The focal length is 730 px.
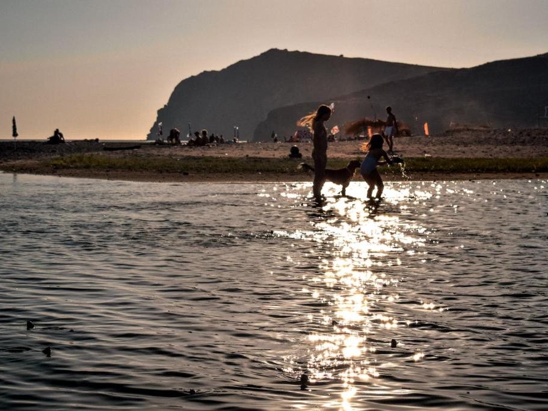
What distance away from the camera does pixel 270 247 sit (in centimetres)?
1221

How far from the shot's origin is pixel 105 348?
6.43 meters

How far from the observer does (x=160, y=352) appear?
631 centimetres

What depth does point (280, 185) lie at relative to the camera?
1060 inches

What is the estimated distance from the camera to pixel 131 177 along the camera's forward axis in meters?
31.6

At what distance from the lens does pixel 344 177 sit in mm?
22426

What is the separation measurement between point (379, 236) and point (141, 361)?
797 centimetres

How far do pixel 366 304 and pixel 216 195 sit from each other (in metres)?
14.8

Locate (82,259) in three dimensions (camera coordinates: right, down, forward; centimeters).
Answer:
(-291, 82, 1118)

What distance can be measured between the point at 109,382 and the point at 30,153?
175 feet

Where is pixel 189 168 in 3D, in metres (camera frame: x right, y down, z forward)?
(-3.91, -1.73, 33.99)

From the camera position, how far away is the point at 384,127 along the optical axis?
38.2 meters

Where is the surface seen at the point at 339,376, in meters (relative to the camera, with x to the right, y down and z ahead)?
(0.50, 1.30, 5.58)

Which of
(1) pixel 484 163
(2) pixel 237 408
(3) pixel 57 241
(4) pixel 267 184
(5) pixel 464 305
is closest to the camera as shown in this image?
(2) pixel 237 408

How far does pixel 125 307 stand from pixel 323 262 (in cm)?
352

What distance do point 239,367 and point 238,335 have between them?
933 mm

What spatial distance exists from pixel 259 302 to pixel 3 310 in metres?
2.74

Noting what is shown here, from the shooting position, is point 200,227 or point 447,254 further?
point 200,227

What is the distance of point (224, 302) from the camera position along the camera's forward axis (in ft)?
26.8

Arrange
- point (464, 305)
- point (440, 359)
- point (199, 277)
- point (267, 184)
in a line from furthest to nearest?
point (267, 184), point (199, 277), point (464, 305), point (440, 359)

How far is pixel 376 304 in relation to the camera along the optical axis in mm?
7931

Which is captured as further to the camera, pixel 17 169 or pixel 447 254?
pixel 17 169

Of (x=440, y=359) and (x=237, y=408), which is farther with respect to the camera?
(x=440, y=359)
